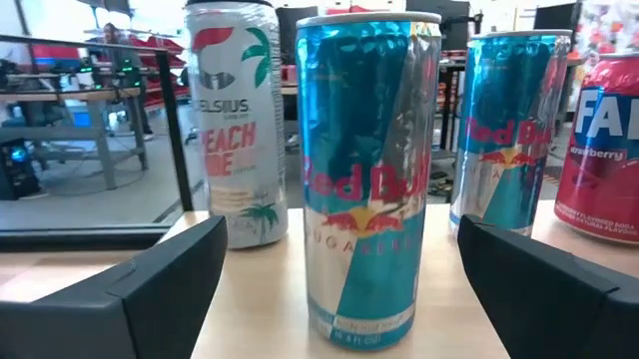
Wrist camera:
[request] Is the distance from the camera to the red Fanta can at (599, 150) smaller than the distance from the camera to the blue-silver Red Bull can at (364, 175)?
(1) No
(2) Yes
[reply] (1) No
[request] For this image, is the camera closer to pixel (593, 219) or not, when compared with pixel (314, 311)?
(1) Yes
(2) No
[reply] (2) No
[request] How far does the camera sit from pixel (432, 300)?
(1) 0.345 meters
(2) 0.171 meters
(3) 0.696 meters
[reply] (2) 0.171 meters
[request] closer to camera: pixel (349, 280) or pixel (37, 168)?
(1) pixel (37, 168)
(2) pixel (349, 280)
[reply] (2) pixel (349, 280)
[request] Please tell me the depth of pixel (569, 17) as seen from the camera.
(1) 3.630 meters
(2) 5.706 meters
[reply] (1) 3.630 meters
